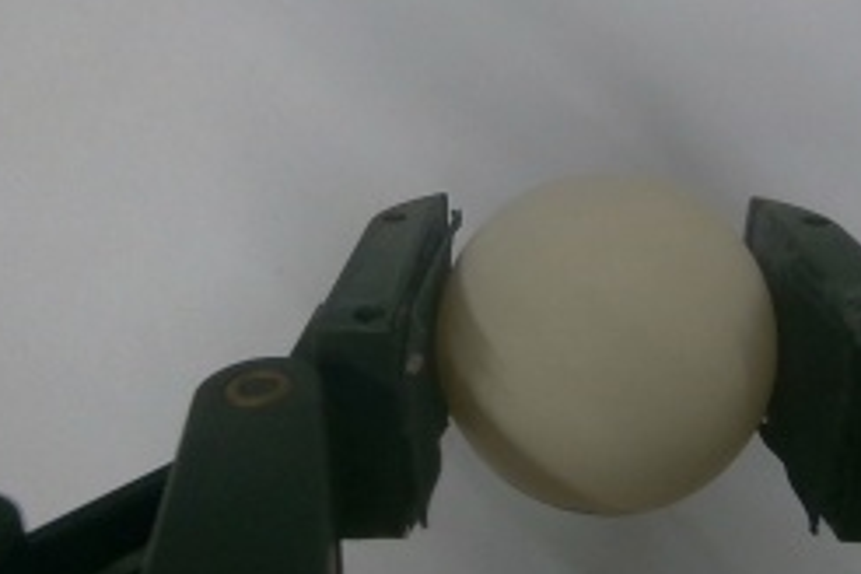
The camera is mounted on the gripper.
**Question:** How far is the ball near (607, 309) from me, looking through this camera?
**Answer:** 8 cm

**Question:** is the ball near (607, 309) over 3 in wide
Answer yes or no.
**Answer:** no

